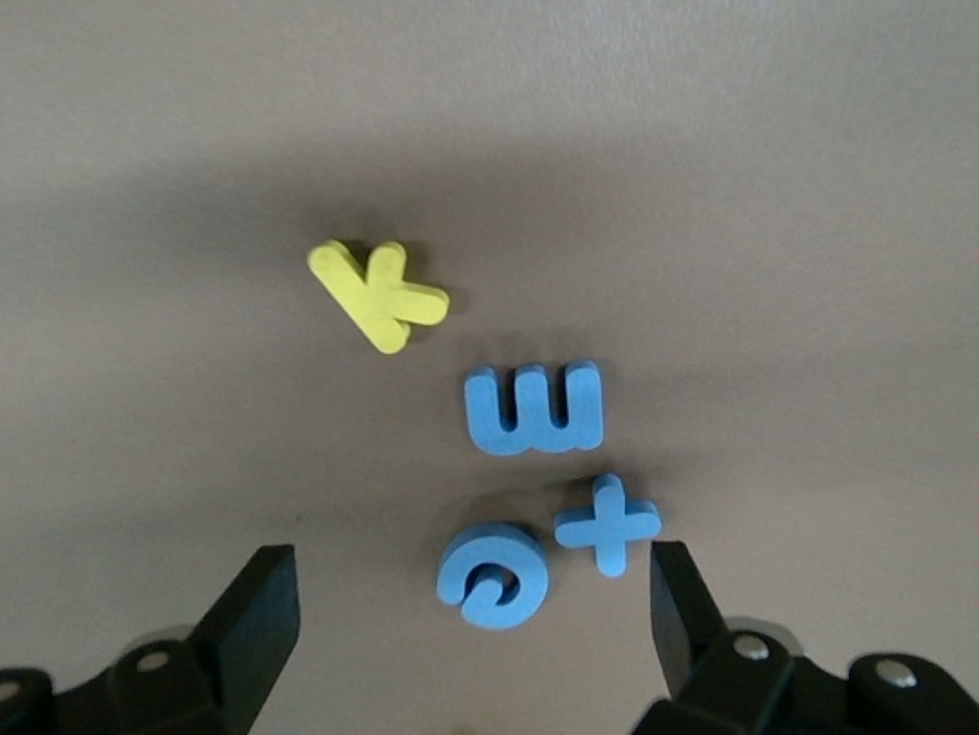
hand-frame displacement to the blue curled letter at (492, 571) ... 0.3 cm right, 2.1 cm down, 3.9 cm forward
